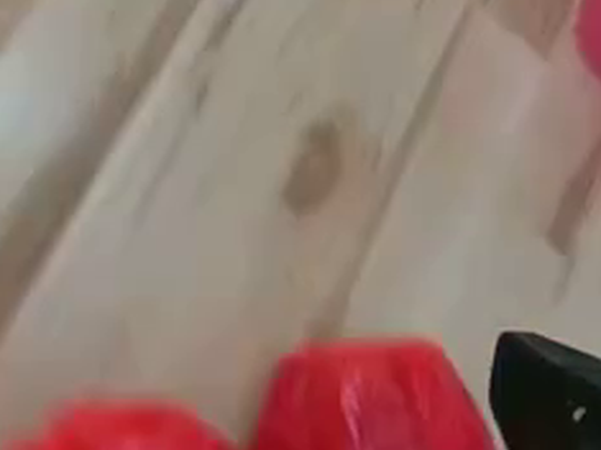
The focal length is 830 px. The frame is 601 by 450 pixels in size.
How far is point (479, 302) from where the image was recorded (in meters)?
0.327

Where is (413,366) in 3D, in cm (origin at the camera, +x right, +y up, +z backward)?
(3.1, -4.2, -25.6)

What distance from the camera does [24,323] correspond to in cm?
23.0

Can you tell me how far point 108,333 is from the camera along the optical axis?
0.244 meters

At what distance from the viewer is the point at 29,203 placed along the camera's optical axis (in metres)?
0.234

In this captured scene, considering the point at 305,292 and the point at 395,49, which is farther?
the point at 395,49

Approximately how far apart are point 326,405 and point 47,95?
0.400 feet

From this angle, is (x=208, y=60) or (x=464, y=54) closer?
(x=208, y=60)

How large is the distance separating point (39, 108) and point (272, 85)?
0.271ft

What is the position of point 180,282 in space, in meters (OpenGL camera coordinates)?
(-0.038, -0.018, -0.259)

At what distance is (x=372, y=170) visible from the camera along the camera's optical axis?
30.5cm

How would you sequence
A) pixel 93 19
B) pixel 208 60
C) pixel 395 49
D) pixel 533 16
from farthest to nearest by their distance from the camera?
pixel 533 16 > pixel 395 49 > pixel 208 60 > pixel 93 19

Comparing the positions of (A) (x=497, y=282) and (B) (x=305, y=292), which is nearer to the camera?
(B) (x=305, y=292)

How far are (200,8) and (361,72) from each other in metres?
0.066

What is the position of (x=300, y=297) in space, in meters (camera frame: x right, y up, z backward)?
(-0.001, -0.024, -0.283)

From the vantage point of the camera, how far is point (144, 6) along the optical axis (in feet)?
0.856

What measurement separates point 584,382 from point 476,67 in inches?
9.99

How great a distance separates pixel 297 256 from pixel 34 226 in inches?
3.60

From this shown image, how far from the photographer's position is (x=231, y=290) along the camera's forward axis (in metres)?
0.269

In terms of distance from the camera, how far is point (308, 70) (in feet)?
0.965

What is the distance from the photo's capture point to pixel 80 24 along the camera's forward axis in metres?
0.248

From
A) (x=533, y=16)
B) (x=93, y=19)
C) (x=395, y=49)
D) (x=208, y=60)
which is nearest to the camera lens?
(x=93, y=19)

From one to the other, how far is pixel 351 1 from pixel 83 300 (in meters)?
0.147
